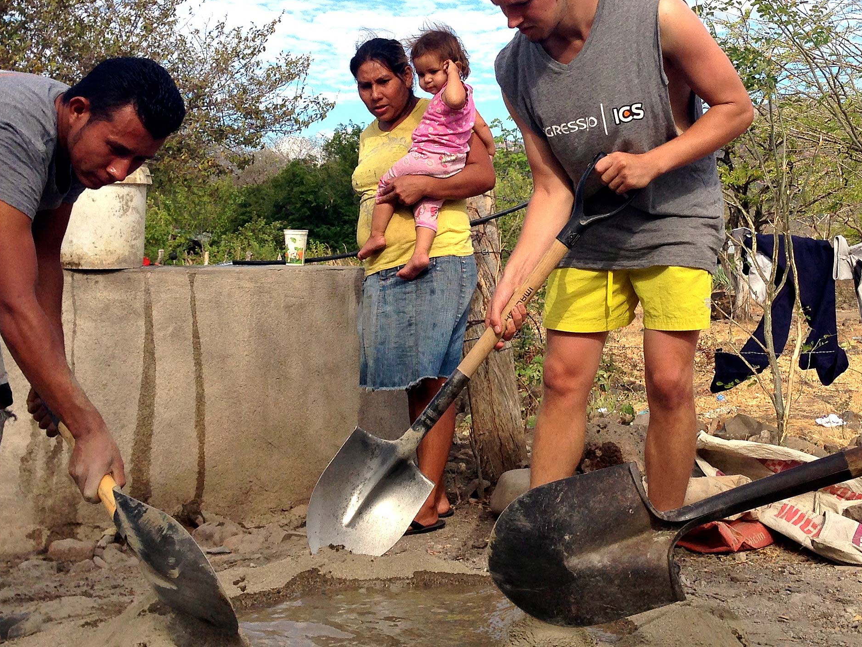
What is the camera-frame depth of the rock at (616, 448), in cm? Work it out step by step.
Opposite edges: (584, 444), (644, 444)
Physical size parallel to the image plane ≈ 25.7 cm
Size in the image = 644 − 584 = 60 px
Focal length ≈ 980 px
Distance from the camera = focal length × physical size ÷ size in the image = 980 × 25.7 ÷ 60 = 419.8 cm
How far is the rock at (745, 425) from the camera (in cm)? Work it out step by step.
Opposite edges: (721, 427), (776, 430)
Physical size parallel to the image plane ≈ 25.1 cm
Size in the image = √((776 − 721)² + (430 − 427)²) = 55 px
Distance from the camera = focal length × physical size ÷ size in the image = 980 × 25.1 ÷ 55 = 447.2 cm
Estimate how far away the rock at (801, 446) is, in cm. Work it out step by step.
Opposite edges: (784, 439), (828, 453)
Physical size parallel to the image plane ≈ 20.3 cm
Size in the image = √((828 − 784)² + (453 − 439)²) = 46 px
Distance from the camera = focal length × physical size ÷ size in the image = 980 × 20.3 ÷ 46 = 432.5 cm
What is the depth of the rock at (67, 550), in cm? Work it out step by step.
Opposite edges: (47, 548), (92, 550)
Physical size parallel to the image plane ≈ 15.5 cm
Size in the image = √((92 − 47)² + (550 − 548)²) = 45 px
Distance from the camera = focal length × physical size ÷ size in the image = 980 × 15.5 ÷ 45 = 337.6 cm
